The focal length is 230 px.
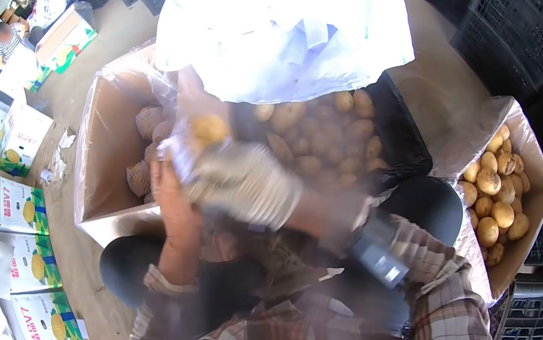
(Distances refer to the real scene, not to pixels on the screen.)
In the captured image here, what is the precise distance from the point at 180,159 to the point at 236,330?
0.21 metres

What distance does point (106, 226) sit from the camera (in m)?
0.38

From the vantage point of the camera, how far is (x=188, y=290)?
273mm

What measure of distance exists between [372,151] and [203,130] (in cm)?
46.4

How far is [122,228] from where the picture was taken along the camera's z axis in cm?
39.2

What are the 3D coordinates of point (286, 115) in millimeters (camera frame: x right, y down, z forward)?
(38, -138, 581)

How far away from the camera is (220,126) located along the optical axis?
0.32 m

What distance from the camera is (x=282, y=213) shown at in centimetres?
22.9

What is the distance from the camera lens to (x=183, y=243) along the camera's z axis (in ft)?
0.91

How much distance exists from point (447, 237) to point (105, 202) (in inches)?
28.44

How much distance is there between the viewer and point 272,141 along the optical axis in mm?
556

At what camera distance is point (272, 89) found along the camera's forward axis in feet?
1.64

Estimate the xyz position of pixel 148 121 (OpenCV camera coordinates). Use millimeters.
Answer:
(-402, -166, 673)

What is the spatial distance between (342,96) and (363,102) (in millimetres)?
61

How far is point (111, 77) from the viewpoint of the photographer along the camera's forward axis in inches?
21.14

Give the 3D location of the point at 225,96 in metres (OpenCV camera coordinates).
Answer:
(-0.094, -0.154, 0.464)
